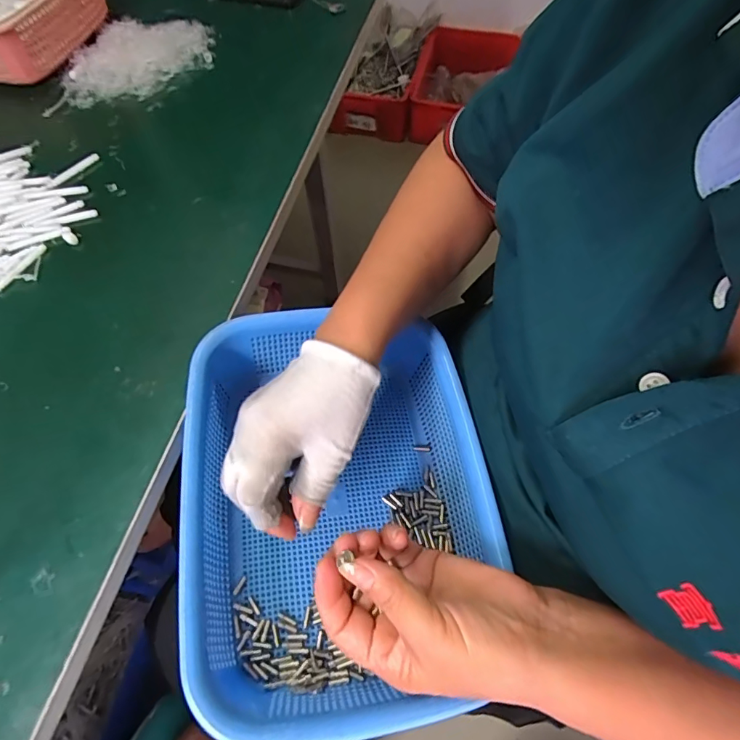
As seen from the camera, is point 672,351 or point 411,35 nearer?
point 672,351

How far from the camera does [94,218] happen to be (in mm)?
440

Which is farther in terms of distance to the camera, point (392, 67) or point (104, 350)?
point (392, 67)

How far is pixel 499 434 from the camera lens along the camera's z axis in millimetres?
339

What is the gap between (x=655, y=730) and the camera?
23.0 cm

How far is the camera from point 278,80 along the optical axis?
0.522 meters

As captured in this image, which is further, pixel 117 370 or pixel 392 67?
pixel 392 67

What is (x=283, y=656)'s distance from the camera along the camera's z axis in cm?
31.7

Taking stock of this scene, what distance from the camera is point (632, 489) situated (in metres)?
0.184

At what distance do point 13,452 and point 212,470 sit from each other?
0.145 meters

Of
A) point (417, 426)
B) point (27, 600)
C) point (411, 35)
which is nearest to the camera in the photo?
point (27, 600)

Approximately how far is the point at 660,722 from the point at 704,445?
0.546ft

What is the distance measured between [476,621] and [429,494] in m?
0.152

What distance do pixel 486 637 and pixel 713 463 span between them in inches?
5.38

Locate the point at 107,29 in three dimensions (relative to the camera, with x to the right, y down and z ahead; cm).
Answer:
(-30.2, -39.1, 53.3)

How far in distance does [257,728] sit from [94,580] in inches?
5.52

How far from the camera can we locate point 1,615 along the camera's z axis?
28.4 cm

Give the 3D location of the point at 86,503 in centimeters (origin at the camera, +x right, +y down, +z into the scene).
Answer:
(-19.8, 9.4, 31.6)

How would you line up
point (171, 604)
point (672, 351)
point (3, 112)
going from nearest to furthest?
point (672, 351) < point (171, 604) < point (3, 112)

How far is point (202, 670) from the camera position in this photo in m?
0.261

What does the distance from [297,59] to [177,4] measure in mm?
207

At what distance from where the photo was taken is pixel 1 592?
290 mm

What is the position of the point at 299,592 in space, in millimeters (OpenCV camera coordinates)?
(-52, 164, 336)
